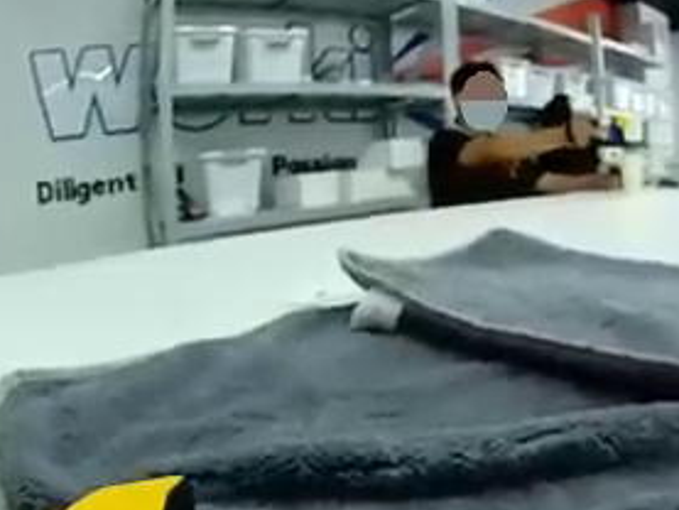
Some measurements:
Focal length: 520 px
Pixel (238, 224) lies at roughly 226 centimetres from the camera.
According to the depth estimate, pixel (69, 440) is 19 centimetres from the camera.
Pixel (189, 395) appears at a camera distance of 24 centimetres.
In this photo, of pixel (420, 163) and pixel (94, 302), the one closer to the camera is pixel (94, 302).
